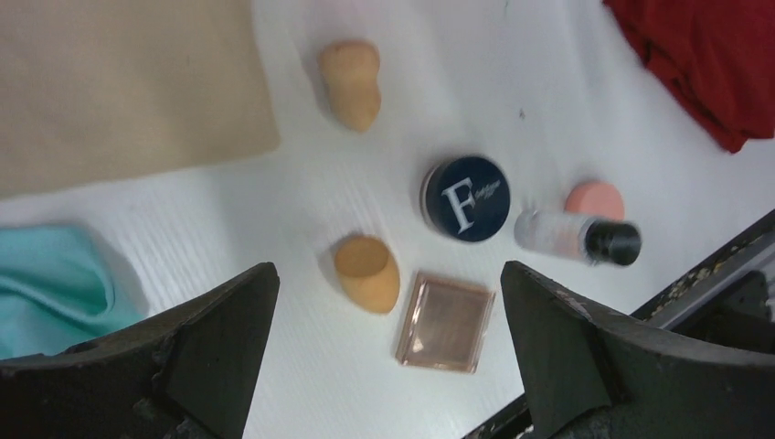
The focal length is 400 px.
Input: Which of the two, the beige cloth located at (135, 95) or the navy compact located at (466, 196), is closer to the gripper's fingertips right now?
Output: The navy compact.
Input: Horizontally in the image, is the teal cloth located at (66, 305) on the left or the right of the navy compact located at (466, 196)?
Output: Left.
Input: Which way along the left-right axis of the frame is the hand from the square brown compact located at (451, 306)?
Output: Left.
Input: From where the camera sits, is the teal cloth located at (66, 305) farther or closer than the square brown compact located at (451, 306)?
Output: Closer.
